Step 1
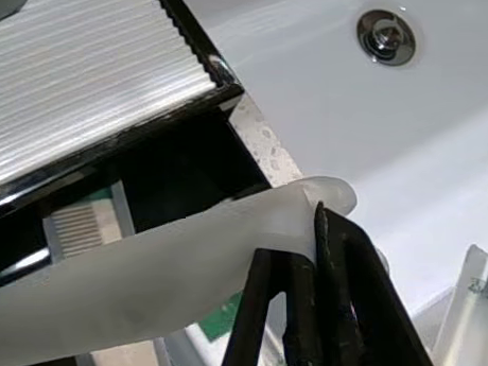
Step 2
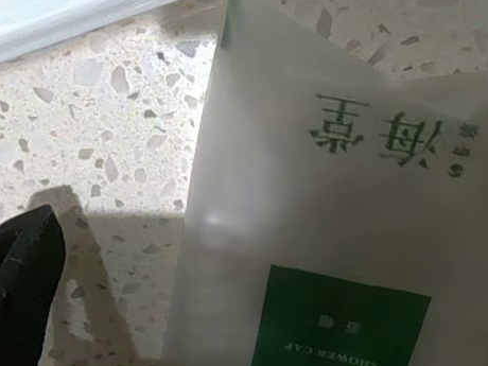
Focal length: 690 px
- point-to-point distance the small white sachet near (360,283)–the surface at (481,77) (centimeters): 4
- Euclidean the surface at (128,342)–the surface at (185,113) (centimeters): 5
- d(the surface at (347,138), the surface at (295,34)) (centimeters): 2
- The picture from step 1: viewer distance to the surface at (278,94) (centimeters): 53
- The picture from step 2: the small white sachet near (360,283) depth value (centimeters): 13
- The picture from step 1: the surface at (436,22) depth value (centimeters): 60
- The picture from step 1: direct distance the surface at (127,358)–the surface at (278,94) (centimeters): 28
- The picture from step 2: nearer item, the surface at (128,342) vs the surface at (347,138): surface at (347,138)
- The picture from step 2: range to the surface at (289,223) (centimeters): 13
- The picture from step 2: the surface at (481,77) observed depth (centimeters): 13
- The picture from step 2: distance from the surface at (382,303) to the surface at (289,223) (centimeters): 2
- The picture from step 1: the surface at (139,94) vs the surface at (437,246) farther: surface at (437,246)
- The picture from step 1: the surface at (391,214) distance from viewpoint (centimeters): 52
